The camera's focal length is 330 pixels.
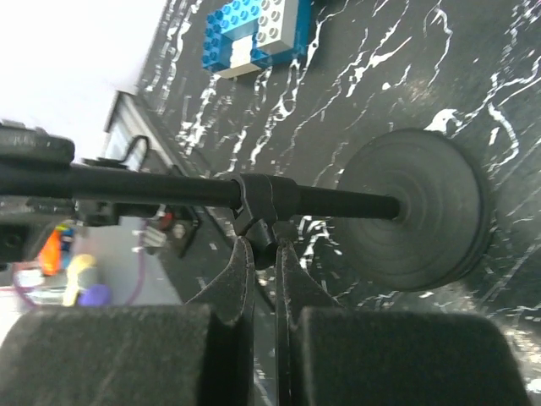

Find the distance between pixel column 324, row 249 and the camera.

Somewhere near 29.6 cm.

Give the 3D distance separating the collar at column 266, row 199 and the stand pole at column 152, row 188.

Straight line: 4.8 cm.

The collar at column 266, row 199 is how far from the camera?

It's about 14.7 cm away.

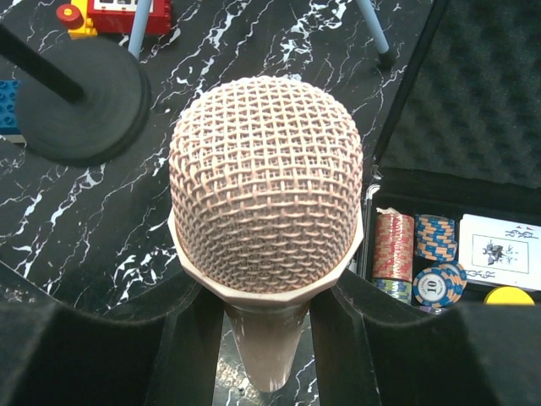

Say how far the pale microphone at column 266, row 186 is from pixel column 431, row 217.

Looks like 33.6 cm.

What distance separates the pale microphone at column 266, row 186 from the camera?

About 6.3 cm.

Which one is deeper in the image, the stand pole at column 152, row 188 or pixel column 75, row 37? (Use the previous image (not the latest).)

Pixel column 75, row 37 is further.

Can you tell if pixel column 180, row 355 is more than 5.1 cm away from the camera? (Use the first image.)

no

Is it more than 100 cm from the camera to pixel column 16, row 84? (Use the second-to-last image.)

no

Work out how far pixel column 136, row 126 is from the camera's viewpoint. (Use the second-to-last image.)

Close to 61.2 cm.

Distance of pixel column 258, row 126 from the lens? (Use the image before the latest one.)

Depth: 37.2 cm.

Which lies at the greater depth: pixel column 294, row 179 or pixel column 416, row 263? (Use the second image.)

Pixel column 416, row 263 is deeper.

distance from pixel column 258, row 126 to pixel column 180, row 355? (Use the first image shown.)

The distance is about 35.6 cm.

